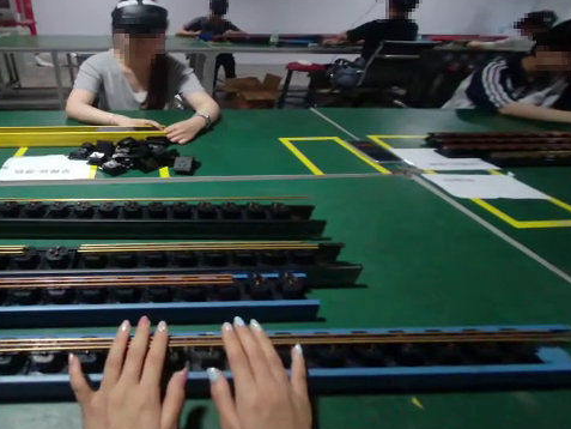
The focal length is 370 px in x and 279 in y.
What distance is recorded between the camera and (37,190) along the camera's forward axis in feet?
2.240

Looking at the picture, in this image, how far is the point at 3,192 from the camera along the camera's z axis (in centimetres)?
65.0

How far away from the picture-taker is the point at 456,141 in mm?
1316

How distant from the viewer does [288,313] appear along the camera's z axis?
545 millimetres

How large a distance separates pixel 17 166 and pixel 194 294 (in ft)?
2.094

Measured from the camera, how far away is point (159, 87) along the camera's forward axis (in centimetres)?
125.8

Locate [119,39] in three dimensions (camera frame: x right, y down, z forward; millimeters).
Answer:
(-548, -803, 1098)

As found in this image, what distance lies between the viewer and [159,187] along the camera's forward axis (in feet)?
2.581

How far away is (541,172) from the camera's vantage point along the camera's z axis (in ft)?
4.066

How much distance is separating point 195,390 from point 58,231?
1.162ft

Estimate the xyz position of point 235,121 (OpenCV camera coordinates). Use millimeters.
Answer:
(-160, -416, 1240)

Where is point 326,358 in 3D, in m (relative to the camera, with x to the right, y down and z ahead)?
(0.033, 0.198, 0.472)

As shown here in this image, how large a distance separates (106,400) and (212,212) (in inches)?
15.11

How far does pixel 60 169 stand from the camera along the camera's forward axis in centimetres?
78.9

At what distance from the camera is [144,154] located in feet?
2.837

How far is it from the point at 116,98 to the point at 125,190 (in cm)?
76.0
